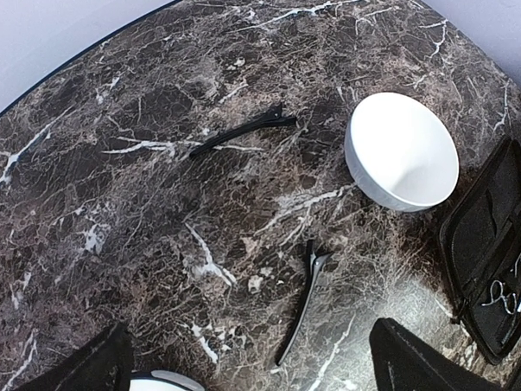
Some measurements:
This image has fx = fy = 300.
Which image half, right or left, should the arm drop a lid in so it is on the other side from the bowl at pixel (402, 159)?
left
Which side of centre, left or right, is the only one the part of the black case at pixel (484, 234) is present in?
right
